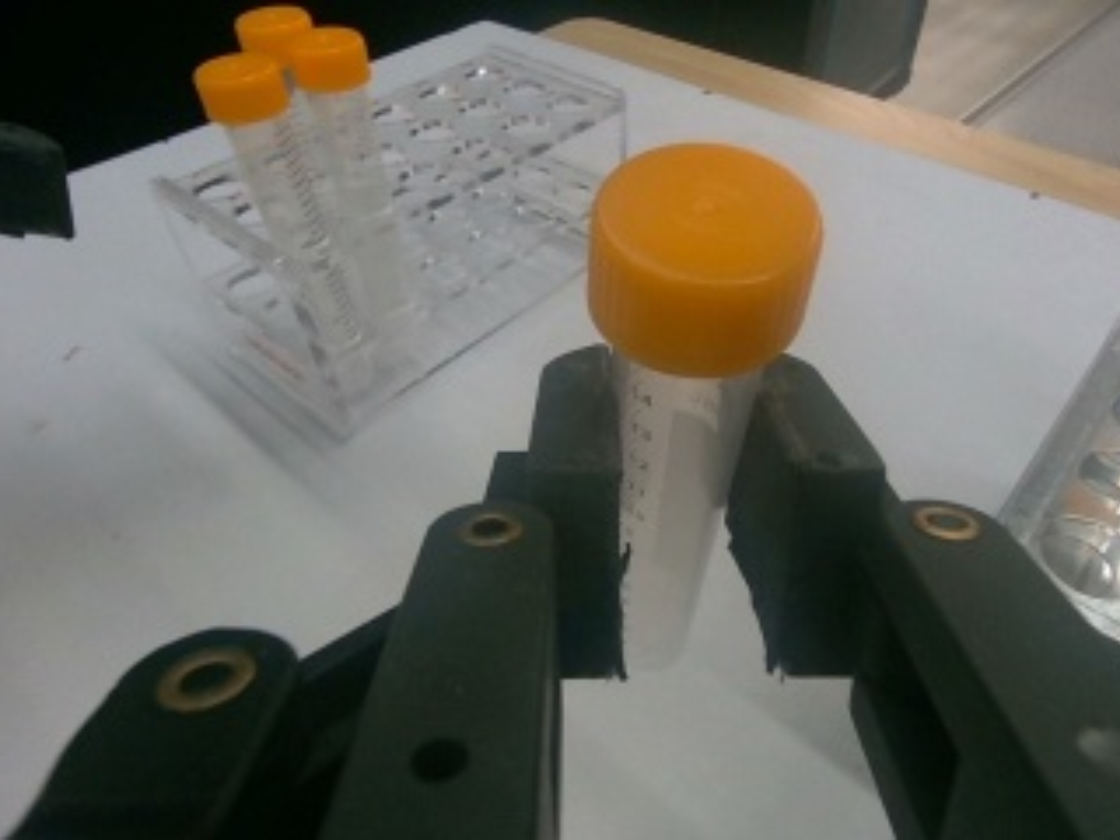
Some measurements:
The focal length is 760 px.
If the robot kept only the left half of the image, would the orange screw cap @ column 239, row 78 still be visible?
Yes.
Which would a lidar pulse from the camera bounce back from later: the orange-capped tube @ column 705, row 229 or the orange screw cap @ column 239, row 78?
The orange screw cap.
Suppose we store range-from-camera for the orange-capped tube and the orange screw cap @ column 239, row 78. Which gets the minimum of the two ranges, the orange-capped tube or the orange screw cap @ column 239, row 78?
The orange-capped tube.
Someone named the side of the orange-capped tube that the orange screw cap @ column 239, row 78 is on and got it right. Which side did they name, right or left?
Left.
If this photo were flipped upside down, would the orange-capped tube appear below the orange screw cap @ column 239, row 78?
No.
